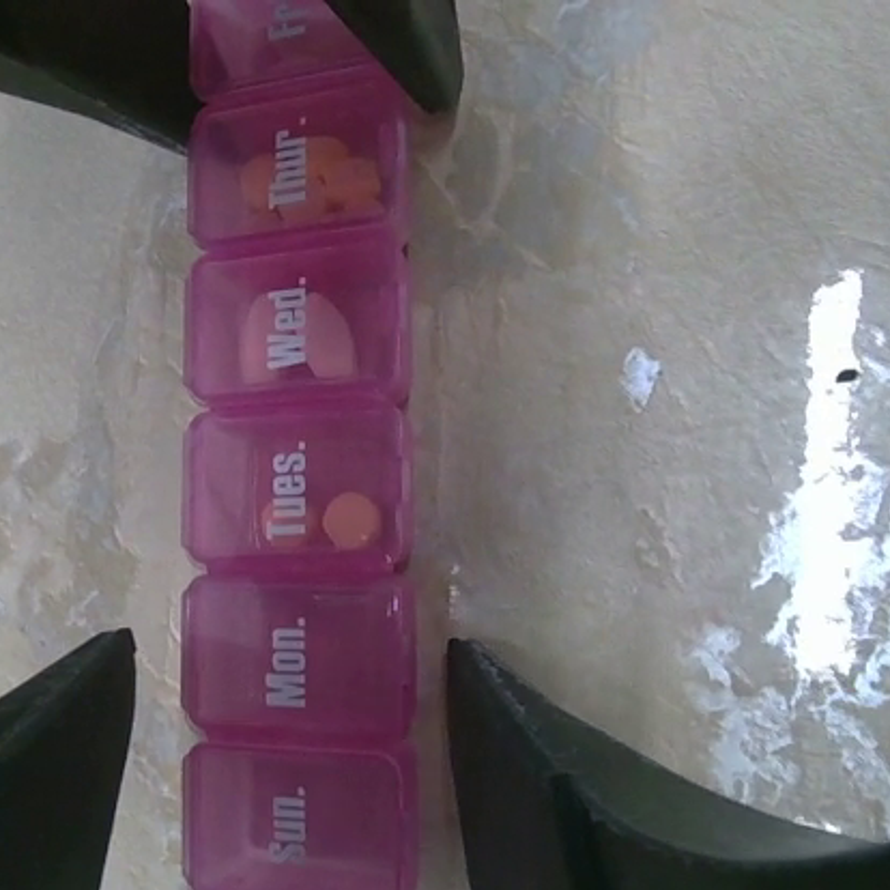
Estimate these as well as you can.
Estimate the distance between the fingertips and the organizer @ [295, 628]. [cm] Reply in plain English. The straight-line distance between the gripper tips and the organizer @ [295, 628] is 0.9 centimeters.
